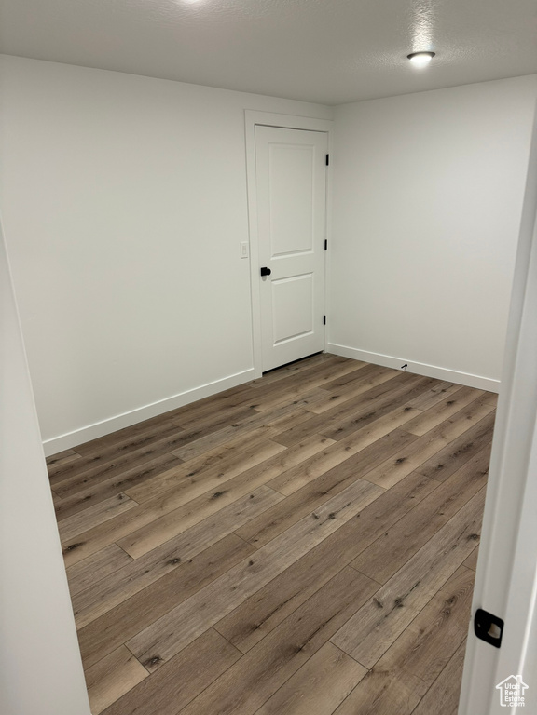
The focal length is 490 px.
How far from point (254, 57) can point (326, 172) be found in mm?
2124

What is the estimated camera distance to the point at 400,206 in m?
4.38

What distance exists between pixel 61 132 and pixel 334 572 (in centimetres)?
289

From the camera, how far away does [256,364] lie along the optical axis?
4602 millimetres

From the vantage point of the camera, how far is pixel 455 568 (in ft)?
7.41

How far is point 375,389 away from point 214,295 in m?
1.60

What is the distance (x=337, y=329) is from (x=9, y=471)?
4.32m

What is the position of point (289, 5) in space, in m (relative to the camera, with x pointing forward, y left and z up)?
(2.00, -0.08, 1.43)

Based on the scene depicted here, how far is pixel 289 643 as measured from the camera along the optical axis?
189 centimetres

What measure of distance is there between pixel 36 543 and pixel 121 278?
247 cm

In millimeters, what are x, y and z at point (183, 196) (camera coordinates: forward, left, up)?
(3672, 634, 1195)

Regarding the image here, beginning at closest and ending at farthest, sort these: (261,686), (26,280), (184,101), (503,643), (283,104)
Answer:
(503,643), (261,686), (26,280), (184,101), (283,104)

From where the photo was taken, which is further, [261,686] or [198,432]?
[198,432]

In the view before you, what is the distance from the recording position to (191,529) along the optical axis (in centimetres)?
257

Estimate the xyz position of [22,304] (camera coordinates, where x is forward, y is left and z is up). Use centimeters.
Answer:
(299, 149, 32)

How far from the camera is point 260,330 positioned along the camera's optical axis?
14.9 ft

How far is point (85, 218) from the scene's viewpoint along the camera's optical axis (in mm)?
3170

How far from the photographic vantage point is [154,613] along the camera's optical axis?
6.72 ft

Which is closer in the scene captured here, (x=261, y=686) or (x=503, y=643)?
(x=503, y=643)

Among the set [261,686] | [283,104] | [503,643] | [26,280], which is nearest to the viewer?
[503,643]

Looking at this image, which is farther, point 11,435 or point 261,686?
point 261,686

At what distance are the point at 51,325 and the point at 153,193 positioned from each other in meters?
1.17

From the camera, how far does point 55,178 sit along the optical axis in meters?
2.99
